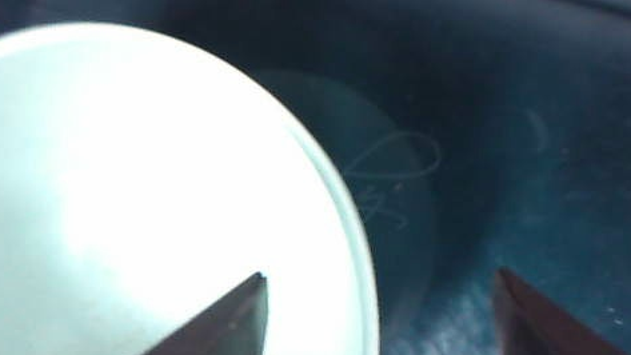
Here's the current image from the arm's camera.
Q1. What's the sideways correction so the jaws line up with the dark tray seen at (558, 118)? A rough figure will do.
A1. 2 inches to the right.

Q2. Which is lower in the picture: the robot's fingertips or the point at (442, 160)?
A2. The robot's fingertips are lower in the picture.

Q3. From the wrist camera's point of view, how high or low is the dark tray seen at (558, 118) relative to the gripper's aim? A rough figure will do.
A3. 1 inch up.

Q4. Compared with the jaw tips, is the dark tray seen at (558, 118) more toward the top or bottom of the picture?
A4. The dark tray seen at (558, 118) is closer to the top edge than the jaw tips.

